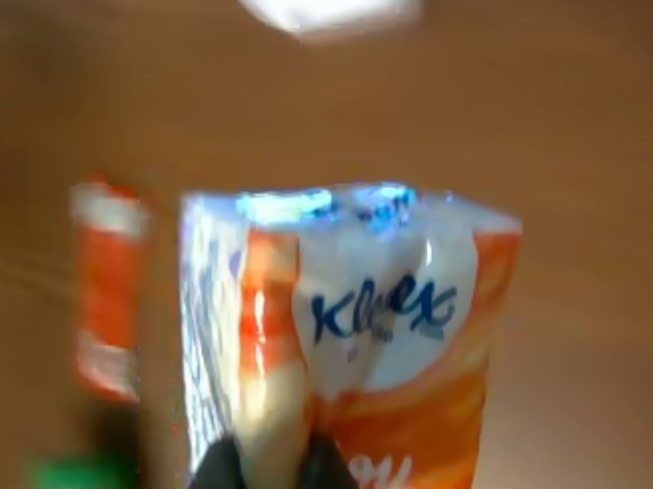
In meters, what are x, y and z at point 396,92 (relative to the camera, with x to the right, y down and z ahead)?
(0.042, -0.093, 0.407)

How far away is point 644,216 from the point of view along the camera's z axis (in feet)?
1.20

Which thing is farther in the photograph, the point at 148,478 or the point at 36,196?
the point at 36,196

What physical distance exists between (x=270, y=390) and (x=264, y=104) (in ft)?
1.23

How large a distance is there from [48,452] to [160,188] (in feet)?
0.72

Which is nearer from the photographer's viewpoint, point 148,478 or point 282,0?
point 282,0

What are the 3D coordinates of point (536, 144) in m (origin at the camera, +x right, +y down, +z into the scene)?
(0.118, -0.057, 0.382)

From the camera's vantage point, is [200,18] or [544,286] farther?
[200,18]

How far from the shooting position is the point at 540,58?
384mm

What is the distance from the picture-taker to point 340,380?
0.09 m

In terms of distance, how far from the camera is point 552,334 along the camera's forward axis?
37.4 centimetres

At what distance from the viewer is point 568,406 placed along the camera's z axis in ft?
1.21

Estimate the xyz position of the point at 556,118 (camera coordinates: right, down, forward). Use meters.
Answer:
(0.128, -0.071, 0.380)

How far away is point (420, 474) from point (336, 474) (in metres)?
0.03

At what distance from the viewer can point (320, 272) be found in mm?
79

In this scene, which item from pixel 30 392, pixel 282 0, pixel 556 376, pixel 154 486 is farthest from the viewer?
pixel 30 392

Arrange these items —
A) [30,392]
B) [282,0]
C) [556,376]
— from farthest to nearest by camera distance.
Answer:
[30,392] → [282,0] → [556,376]

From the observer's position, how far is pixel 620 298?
365 millimetres

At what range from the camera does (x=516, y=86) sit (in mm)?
387

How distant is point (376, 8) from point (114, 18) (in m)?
0.20

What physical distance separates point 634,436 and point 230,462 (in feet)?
1.10

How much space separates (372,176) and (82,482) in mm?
270

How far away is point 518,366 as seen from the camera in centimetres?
37.9
